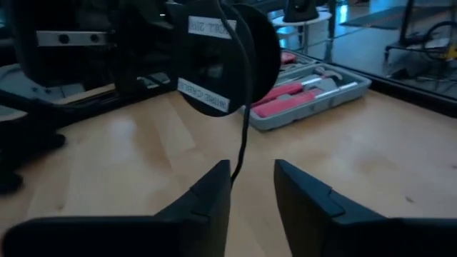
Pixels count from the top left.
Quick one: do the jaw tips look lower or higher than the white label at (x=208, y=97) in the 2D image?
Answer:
In the 2D image, the jaw tips appear lower than the white label at (x=208, y=97).
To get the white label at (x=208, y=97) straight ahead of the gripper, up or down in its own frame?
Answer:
You'd move up.
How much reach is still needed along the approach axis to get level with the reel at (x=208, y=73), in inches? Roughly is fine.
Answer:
About 2 inches, forward only.
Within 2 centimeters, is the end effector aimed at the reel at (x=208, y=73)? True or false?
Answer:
false
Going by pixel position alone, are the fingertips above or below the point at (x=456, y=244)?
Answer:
In the 2D image, the fingertips are above the point at (x=456, y=244).
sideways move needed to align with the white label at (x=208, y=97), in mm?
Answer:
It's 24 millimeters left.
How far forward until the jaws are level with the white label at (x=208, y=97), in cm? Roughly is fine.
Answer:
About 5 centimeters along the axis.
